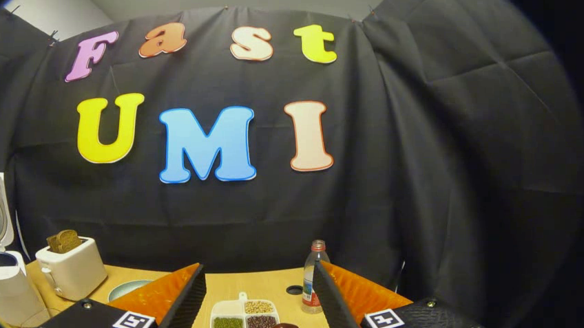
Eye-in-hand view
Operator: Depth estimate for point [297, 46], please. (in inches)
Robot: The depth is 37 inches.
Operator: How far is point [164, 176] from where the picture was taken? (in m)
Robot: Point [164, 176] sits about 0.73 metres away.
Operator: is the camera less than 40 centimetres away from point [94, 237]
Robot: no
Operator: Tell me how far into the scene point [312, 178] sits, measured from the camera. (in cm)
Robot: Looks like 87 centimetres.
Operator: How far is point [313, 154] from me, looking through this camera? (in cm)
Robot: Maybe 88 centimetres.
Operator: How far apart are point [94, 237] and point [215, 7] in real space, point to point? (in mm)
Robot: Just about 1420 millimetres.
